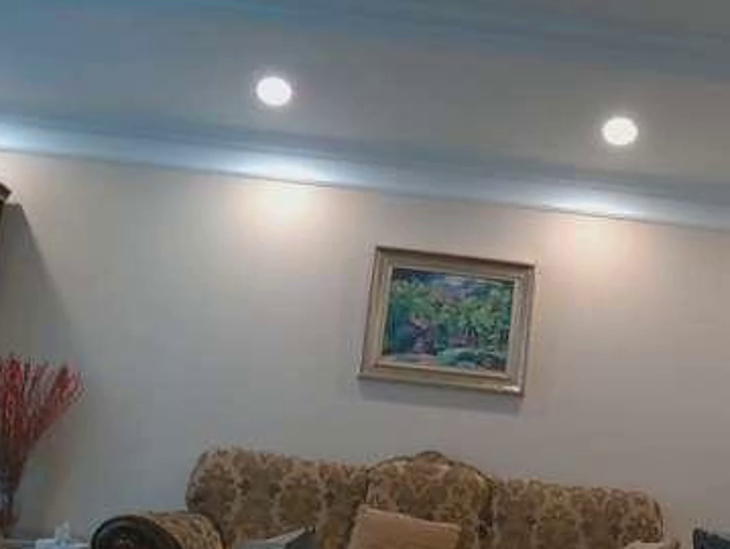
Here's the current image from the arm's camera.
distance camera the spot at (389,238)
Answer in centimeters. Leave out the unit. 404
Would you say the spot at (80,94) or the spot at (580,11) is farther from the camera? spot at (80,94)
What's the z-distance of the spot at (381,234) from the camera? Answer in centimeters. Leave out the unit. 405
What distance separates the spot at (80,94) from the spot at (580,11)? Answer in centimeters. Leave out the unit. 240
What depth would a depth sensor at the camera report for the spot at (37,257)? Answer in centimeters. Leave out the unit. 411
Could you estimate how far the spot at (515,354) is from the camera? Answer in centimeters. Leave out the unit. 382
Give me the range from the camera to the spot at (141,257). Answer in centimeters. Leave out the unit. 408
